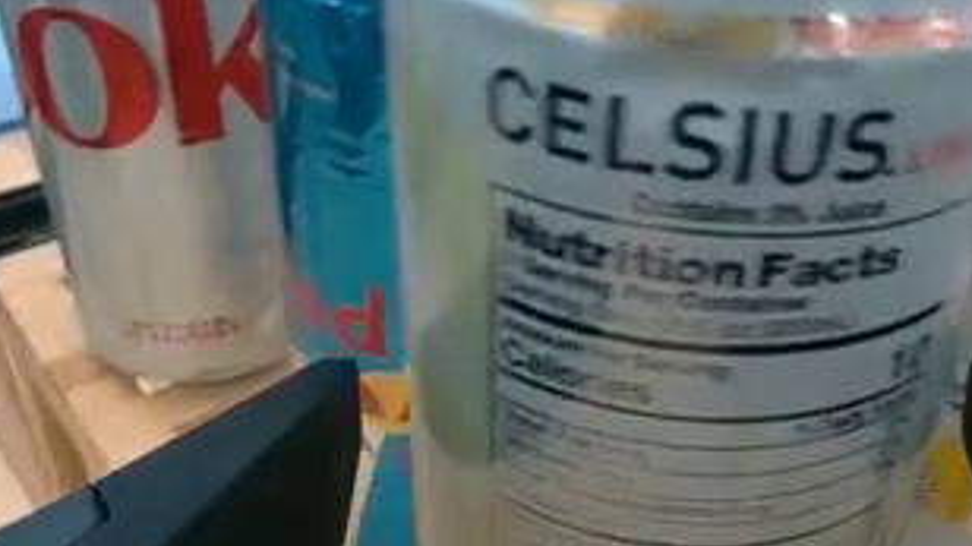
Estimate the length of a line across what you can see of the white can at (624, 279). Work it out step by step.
Actual span ≈ 4.9 cm
Edges: (408, 279), (960, 279)
Span in pixels = 960 - 408 = 552 px
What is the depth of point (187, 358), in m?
0.25
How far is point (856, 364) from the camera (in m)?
0.09
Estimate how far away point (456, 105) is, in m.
0.08
